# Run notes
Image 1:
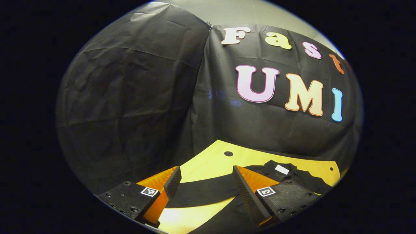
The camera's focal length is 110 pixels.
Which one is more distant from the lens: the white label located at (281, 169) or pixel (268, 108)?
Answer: pixel (268, 108)
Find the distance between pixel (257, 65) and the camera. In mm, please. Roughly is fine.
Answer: about 595 mm
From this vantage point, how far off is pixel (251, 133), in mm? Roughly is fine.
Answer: about 677 mm
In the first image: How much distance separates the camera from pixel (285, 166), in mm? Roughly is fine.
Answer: about 367 mm
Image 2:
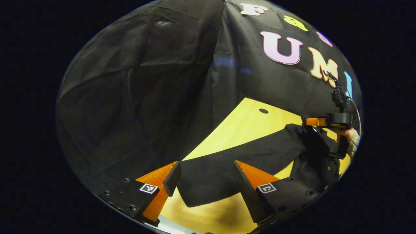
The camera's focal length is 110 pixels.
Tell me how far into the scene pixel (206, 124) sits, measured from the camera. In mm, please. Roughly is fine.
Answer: about 915 mm
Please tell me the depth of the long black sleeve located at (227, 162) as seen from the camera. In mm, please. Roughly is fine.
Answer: about 210 mm
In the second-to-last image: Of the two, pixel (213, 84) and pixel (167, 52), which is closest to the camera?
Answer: pixel (167, 52)
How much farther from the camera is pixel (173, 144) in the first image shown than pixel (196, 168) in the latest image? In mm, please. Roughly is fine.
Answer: 564 mm
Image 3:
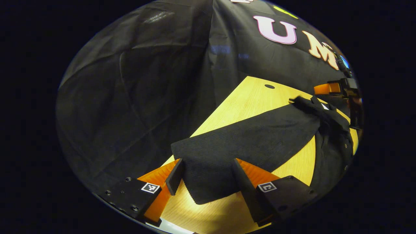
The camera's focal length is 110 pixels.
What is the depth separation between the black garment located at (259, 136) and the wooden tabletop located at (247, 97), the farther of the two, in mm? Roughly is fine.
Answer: about 133 mm
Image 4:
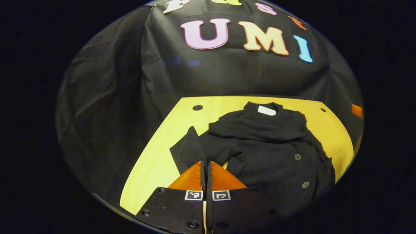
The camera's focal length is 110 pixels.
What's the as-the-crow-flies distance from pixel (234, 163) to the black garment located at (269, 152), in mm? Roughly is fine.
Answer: about 106 mm
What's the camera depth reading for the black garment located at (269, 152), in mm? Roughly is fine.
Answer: about 231 mm
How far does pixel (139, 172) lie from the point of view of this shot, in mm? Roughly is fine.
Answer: about 215 mm
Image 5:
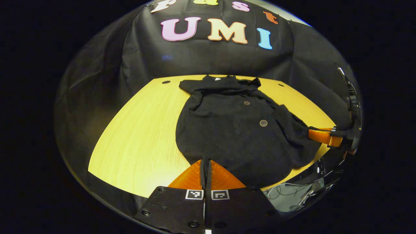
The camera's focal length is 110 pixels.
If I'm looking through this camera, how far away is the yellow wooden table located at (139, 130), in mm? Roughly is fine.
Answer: about 233 mm
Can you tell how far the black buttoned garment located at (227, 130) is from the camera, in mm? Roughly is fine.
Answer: about 237 mm
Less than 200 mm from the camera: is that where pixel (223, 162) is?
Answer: yes
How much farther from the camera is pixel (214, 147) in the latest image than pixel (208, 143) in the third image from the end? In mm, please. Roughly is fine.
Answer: 33 mm
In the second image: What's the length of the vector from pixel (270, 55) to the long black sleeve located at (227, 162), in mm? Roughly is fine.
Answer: about 751 mm
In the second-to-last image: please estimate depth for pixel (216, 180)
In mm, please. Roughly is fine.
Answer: about 92 mm
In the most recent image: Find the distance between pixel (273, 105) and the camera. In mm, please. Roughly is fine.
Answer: about 320 mm
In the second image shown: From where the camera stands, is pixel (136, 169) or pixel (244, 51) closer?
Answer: pixel (136, 169)
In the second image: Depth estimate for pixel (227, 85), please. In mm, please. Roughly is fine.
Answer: about 751 mm
